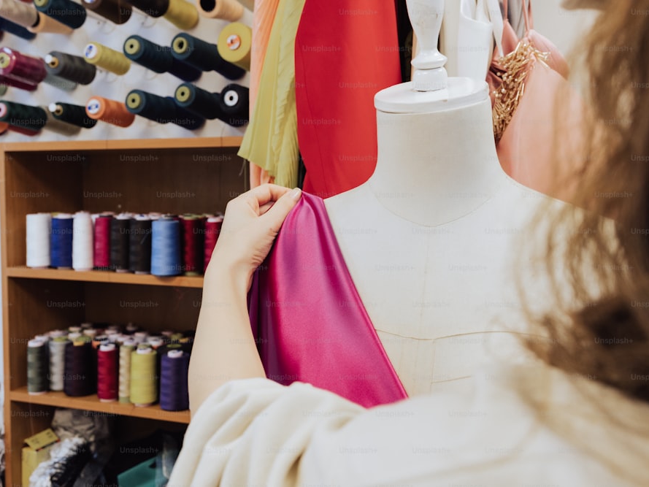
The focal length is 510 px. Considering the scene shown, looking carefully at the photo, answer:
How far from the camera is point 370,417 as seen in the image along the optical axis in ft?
1.13

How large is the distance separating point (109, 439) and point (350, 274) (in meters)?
1.47

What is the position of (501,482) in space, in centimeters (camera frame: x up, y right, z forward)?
(-13, 10, 28)

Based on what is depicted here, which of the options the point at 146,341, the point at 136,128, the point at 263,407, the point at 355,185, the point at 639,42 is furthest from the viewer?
the point at 136,128

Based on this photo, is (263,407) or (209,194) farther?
(209,194)

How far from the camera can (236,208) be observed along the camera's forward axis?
692 millimetres

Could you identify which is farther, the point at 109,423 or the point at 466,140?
the point at 109,423

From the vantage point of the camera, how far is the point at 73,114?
175 cm

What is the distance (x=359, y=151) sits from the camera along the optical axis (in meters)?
0.87

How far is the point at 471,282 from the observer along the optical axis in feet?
2.05

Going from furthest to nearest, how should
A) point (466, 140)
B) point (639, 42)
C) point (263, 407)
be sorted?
point (466, 140)
point (263, 407)
point (639, 42)

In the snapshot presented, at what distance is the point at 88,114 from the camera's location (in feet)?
5.37

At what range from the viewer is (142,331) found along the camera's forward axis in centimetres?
178

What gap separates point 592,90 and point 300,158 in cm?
70

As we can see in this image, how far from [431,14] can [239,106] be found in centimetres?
94

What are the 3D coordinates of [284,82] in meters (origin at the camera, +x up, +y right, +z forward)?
(0.29, -0.07, 0.94)

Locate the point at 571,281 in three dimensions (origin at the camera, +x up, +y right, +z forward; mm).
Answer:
(-25, 164, 340)

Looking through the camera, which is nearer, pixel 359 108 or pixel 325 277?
pixel 325 277

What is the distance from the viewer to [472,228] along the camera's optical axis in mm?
644

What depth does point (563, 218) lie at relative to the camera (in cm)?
34

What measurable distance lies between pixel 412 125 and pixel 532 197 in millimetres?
181

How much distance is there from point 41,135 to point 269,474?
6.84 feet

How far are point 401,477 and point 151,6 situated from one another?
1.55 metres
